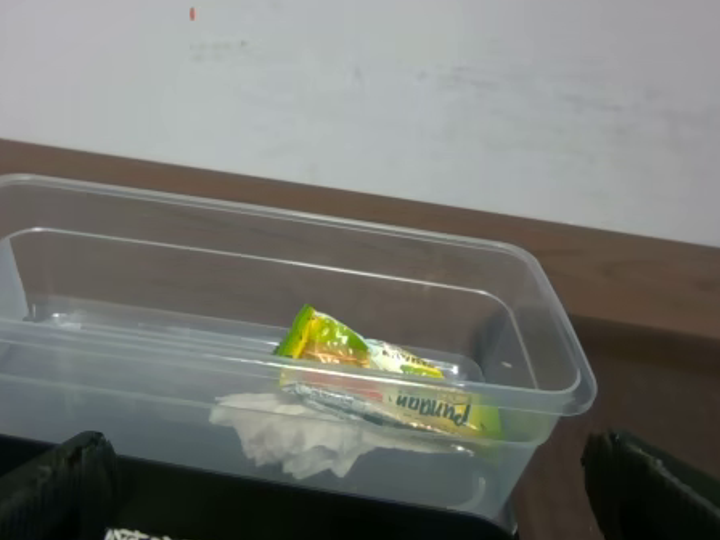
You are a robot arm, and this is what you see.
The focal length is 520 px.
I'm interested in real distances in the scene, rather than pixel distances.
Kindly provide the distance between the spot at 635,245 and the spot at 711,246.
11.3 cm
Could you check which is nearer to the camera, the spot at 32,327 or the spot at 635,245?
The spot at 32,327
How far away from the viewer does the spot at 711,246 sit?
63.8 cm
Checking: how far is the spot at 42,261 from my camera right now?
32.2 cm
